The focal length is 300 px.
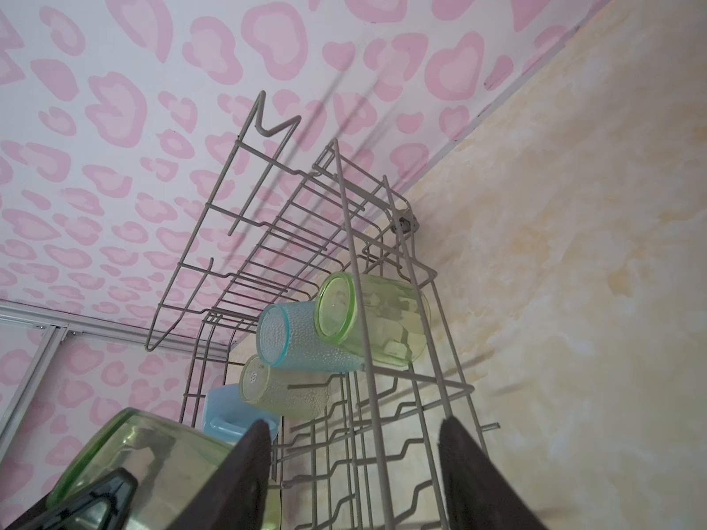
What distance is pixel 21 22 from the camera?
0.31m

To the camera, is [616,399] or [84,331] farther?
[84,331]

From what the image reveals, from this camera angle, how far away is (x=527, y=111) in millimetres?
335

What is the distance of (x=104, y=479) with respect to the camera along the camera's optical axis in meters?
0.16

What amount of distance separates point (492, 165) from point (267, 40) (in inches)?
11.37

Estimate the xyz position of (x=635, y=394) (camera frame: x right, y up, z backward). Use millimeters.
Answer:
(191, -82, -201)

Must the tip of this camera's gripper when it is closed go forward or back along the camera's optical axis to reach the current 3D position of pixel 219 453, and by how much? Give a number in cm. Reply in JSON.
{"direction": "forward", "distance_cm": 10.3}

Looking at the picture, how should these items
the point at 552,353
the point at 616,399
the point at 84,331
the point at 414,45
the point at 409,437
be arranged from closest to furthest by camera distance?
1. the point at 616,399
2. the point at 552,353
3. the point at 409,437
4. the point at 414,45
5. the point at 84,331

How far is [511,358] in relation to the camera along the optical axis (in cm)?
26.8

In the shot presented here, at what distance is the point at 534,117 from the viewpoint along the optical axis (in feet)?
1.07

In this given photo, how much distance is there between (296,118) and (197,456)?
369 millimetres

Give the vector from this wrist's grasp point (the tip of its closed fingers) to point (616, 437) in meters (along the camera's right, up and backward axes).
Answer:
(0.180, -0.059, -0.107)

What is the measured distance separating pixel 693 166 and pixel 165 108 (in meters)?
0.53

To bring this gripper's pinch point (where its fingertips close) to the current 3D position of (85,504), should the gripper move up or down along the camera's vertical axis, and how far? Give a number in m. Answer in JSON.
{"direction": "down", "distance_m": 0.069}

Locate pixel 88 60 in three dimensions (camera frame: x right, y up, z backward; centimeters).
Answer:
(-30.5, 22.0, -33.9)

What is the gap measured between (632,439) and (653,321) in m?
0.07

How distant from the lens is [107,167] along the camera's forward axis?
0.44m

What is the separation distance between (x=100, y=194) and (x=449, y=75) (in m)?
0.55

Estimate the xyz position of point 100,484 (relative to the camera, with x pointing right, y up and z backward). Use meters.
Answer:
(-0.140, -0.113, -0.161)

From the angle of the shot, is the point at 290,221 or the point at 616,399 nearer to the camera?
the point at 616,399

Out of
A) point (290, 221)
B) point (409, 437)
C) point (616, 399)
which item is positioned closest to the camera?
point (616, 399)

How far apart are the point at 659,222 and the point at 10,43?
2.104ft

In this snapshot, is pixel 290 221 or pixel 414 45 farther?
pixel 290 221

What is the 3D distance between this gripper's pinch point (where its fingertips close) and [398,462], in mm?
279

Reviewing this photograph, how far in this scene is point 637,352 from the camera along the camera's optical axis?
20.6 centimetres

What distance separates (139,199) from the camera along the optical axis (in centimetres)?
48.8

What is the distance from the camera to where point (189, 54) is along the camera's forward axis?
0.34m
